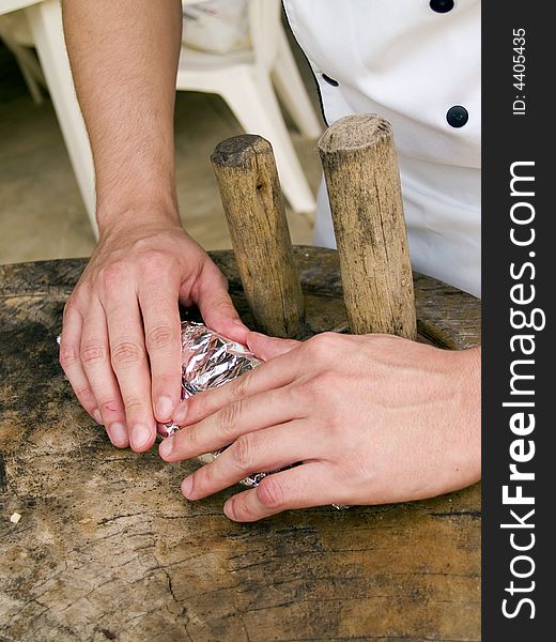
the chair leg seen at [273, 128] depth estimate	2.39 m
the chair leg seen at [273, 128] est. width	0.06 m
